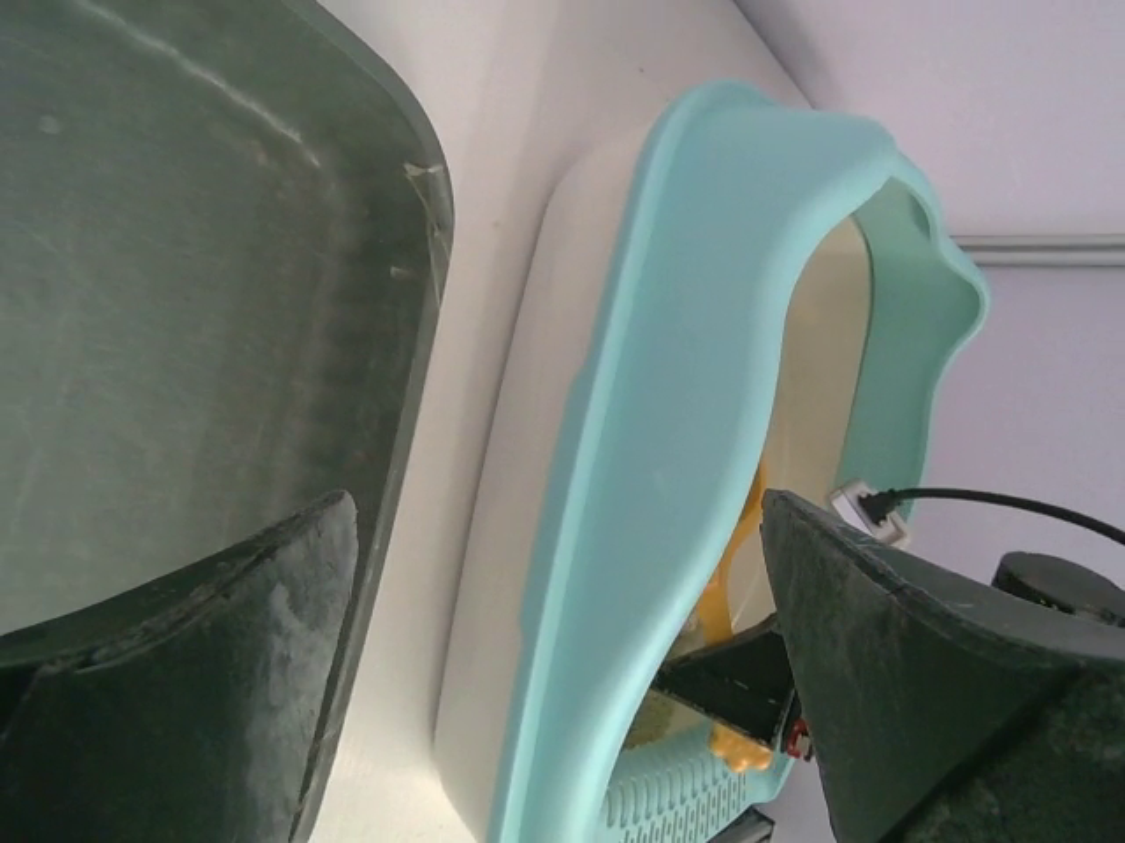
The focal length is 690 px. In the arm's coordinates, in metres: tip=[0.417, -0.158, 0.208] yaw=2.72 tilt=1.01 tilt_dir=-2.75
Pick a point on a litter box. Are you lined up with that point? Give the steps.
Litter box: at (674, 343)
Spot straight below the gripper: (213, 403)
Offset right in the image ≈ 0.154 m
Offset up in the image ≈ 0.020 m
Image right, in the arm's axes = (cos(yaw), sin(yaw)) = (cos(2.72), sin(2.72)) = (-0.912, 0.409)
Image up, in the arm's axes = (-sin(yaw), cos(yaw)) = (-0.409, -0.912)
Move = offset right · image right + offset up · image up = 0.154 · (-0.912, 0.409) + 0.020 · (-0.409, -0.912) = (-0.149, 0.045) m
New position = tip + move = (0.417, -0.158) + (-0.149, 0.045) = (0.268, -0.113) m
Distance to move = √((-0.149)² + 0.045²) = 0.156 m
Lined up (within 0.02 m)? 0.156 ≥ 0.02, so no
